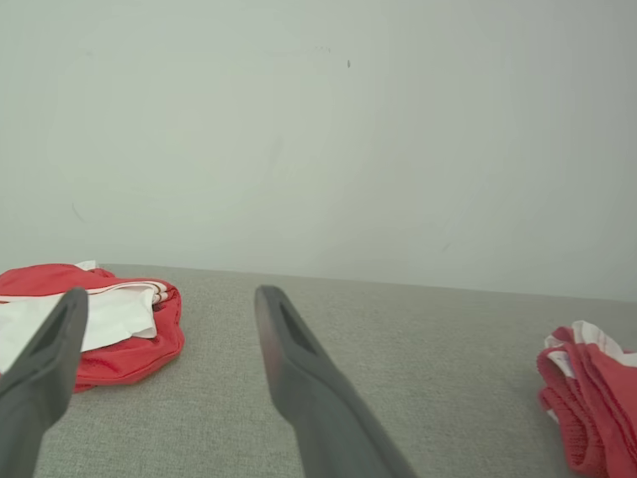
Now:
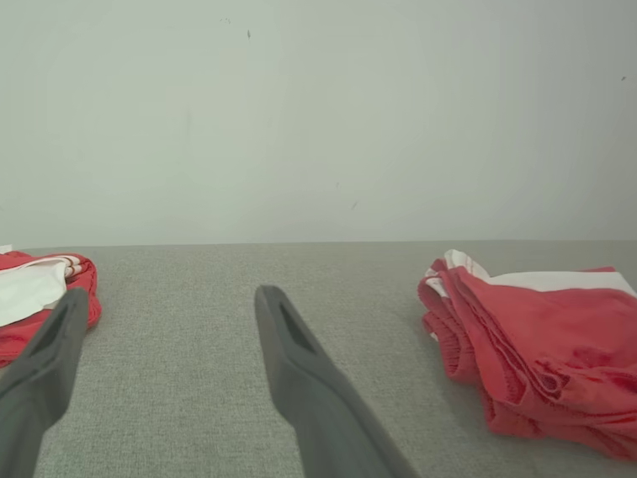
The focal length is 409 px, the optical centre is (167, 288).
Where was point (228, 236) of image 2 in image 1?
[307, 267]
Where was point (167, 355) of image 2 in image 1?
[252, 400]
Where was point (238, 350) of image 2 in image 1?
hidden
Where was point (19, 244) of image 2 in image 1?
[96, 256]
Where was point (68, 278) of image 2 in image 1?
[155, 306]
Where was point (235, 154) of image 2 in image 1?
[324, 184]
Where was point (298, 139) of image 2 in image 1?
[394, 173]
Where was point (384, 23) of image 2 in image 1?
[503, 57]
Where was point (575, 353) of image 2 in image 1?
out of view
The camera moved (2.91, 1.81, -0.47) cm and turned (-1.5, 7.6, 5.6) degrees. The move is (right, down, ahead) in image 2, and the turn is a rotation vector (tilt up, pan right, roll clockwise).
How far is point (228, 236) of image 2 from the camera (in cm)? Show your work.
Same point in image 1: (307, 267)
Lens distortion: small
Corrected for the turn = (307, 267) rotated by (1.5, -7.6, -5.6) degrees = (246, 247)
Parallax in x = 246 - 228 = 18 px
Pixels from centre = 246 - 167 = 79 px
Depth = (focal length * move right - pixels from centre * move ahead) / parallax = (409 * 2.91 - 79 * (-0.47)) / 18 = (1190.19 - (-37.13)) / 18 = 1227.32 / 18 = 68.2 cm
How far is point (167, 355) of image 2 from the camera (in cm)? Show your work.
Same point in image 1: (252, 400)
Lens distortion: small
Corrected for the turn = (252, 400) rotated by (1.5, -7.6, -5.6) degrees = (206, 381)
Parallax in x = 206 - 167 = 39 px
Pixels from centre = 206 - 167 = 39 px
Depth = (focal length * move right - pixels from centre * move ahead) / parallax = (409 * 2.91 - 39 * (-0.47)) / 39 = (1190.19 - (-18.33)) / 39 = 1208.52 / 39 = 31.0 cm
